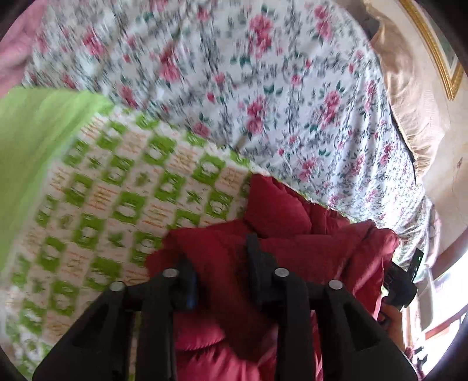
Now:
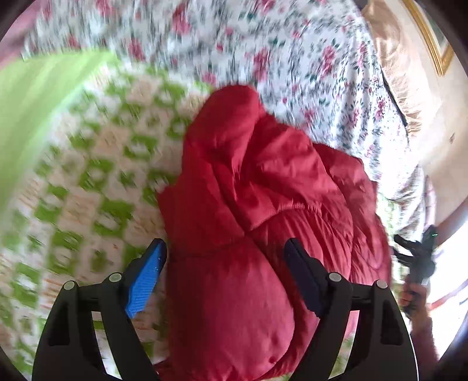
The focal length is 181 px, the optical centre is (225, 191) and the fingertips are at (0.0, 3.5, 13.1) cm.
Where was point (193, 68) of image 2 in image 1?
[184, 118]
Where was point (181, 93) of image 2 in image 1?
[170, 148]
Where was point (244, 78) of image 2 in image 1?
[238, 130]
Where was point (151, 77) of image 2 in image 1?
[142, 129]
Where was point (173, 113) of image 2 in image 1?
[162, 170]
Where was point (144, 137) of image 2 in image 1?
[133, 197]
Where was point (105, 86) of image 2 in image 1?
[97, 136]
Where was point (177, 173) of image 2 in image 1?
[162, 236]
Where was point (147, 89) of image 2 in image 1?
[137, 143]
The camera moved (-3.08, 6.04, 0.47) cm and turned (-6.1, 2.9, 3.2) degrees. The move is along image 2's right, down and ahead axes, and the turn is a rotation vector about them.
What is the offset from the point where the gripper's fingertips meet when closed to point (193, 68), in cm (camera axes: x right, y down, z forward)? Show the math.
Same point in image 1: (184, 118)
Lens distortion: too large to triangulate
Estimated depth ≈ 23.5 cm
Right of the camera ≈ -5.2 cm
Down from the camera ≈ -19.6 cm
From the fingertips = (right, down, depth) - fingertips = (-5.2, -19.6, 23.5) - (0.0, 3.5, 13.1) = (-5.2, -23.1, 10.4) cm
Between the fingers? no
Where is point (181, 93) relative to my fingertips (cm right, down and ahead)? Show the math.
Same point in image 1: (170, 148)
Lens distortion: too large to triangulate
Estimated depth ≈ 23.3 cm
Right of the camera ≈ -6.6 cm
Down from the camera ≈ -14.4 cm
From the fingertips = (right, down, depth) - fingertips = (-6.6, -14.4, 23.3) - (0.0, 3.5, 13.1) = (-6.6, -17.9, 10.2) cm
Between the fingers? no
